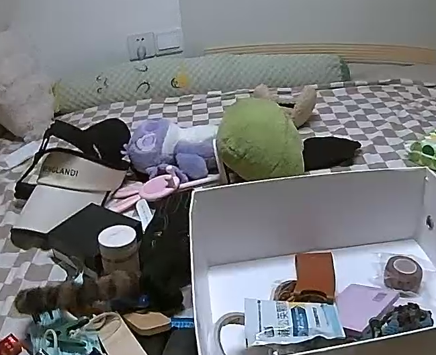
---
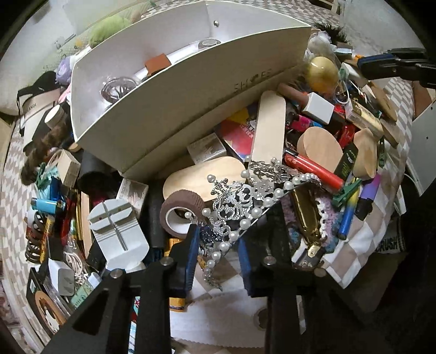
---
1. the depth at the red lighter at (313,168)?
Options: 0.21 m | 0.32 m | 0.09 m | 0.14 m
0.14 m
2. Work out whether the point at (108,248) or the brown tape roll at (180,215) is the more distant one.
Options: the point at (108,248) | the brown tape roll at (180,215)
the brown tape roll at (180,215)
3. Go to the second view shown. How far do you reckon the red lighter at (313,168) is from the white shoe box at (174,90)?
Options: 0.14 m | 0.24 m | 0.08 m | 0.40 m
0.14 m
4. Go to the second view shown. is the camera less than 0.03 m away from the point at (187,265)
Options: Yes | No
No
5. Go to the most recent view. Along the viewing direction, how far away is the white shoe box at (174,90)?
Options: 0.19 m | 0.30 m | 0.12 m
0.12 m
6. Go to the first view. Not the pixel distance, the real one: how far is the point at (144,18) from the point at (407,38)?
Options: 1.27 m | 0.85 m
0.85 m
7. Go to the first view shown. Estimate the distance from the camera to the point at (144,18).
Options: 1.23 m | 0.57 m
1.23 m
